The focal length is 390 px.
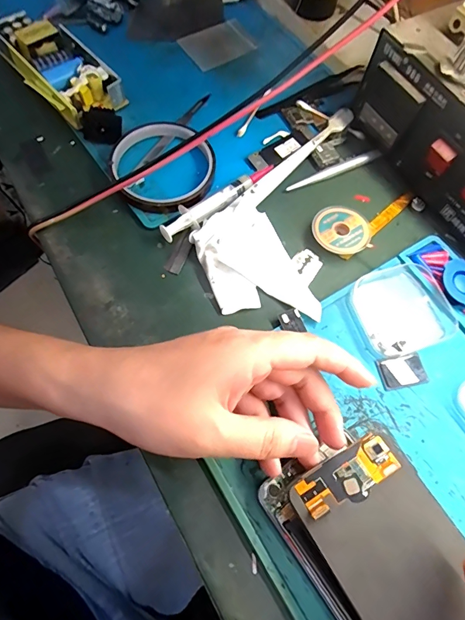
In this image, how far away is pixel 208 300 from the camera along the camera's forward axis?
0.952 ft

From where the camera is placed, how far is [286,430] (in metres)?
0.203

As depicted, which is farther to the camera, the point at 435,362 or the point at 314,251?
the point at 314,251

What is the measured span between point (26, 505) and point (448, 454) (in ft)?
1.381

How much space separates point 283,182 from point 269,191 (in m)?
0.016

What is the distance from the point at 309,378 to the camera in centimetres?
22.8

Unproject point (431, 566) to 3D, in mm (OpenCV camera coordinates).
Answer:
(103, 133, 201)

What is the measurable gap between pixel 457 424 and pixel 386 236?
5.99 inches

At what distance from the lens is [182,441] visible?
0.185m

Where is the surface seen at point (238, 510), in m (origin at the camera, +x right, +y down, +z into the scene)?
(0.004, 0.121, 0.232)

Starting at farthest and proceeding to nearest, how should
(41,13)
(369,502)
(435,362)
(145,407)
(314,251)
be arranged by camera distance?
1. (41,13)
2. (314,251)
3. (435,362)
4. (369,502)
5. (145,407)

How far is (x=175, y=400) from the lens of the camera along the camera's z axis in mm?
186

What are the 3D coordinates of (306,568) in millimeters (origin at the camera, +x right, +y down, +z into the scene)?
(42, 145, 217)

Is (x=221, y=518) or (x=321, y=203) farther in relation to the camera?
(x=321, y=203)

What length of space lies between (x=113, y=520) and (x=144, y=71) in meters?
0.444

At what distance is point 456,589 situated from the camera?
0.196 metres

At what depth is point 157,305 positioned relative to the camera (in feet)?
0.940

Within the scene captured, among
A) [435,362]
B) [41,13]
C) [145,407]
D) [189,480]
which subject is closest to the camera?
[145,407]

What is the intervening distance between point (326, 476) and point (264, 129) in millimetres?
299

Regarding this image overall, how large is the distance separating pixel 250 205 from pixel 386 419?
189mm

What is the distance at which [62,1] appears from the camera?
1.265ft

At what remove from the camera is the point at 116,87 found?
33.4 cm

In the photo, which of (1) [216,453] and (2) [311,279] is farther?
(2) [311,279]
